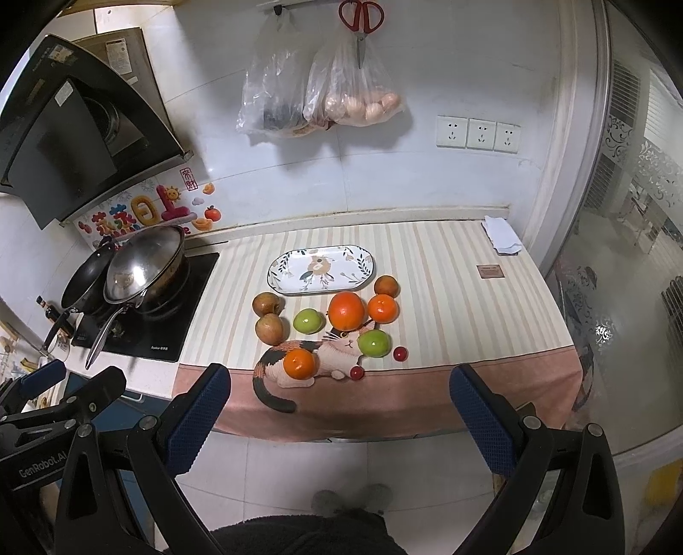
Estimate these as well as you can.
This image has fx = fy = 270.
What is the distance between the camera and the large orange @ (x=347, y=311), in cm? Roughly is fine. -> Around 53 cm
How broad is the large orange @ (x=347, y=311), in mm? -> Around 81 mm
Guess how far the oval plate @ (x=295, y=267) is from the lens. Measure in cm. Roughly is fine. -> Around 70 cm
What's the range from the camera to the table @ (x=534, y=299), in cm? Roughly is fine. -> Around 55 cm
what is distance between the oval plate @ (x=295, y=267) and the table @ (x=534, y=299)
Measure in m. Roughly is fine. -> Around 0.64 m
